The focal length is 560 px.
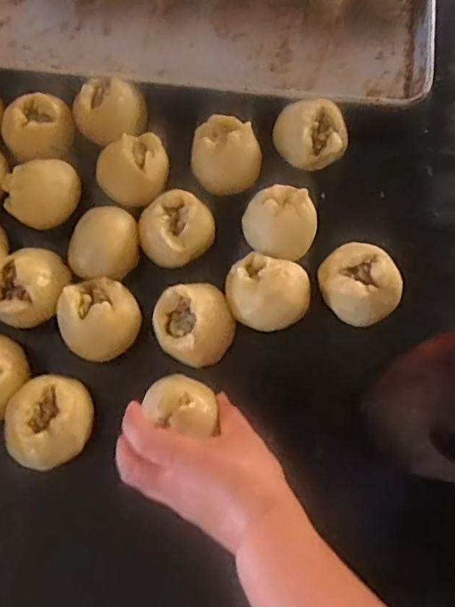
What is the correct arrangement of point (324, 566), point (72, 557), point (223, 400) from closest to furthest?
point (324, 566), point (223, 400), point (72, 557)

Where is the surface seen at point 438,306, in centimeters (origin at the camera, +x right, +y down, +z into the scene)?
(21.8, 0.0, 58.8)

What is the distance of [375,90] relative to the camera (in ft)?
2.020

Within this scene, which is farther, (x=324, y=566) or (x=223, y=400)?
(x=223, y=400)

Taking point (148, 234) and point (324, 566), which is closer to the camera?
point (324, 566)

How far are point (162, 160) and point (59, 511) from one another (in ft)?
1.175

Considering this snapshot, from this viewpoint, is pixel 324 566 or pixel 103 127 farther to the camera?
pixel 103 127

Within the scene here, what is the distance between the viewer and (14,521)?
22.69 inches

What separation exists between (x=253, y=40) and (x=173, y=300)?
34.6 cm

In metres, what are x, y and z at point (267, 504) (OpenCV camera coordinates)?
(0.029, 0.141, 0.440)

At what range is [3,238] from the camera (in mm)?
572

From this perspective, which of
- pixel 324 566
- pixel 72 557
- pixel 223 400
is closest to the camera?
pixel 324 566

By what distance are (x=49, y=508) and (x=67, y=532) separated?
29mm

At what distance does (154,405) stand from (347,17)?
0.478 meters

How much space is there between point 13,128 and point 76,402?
0.957ft

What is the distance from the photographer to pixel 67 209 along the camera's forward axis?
0.563 metres

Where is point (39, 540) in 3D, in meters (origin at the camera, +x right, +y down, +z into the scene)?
(-0.178, 0.216, 0.573)

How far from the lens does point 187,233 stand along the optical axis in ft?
1.749

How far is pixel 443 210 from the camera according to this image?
59.0cm

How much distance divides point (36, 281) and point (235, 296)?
0.613 feet

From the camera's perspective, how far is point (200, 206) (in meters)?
0.542

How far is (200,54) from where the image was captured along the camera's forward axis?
64.3 cm

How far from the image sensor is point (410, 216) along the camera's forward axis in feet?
1.932
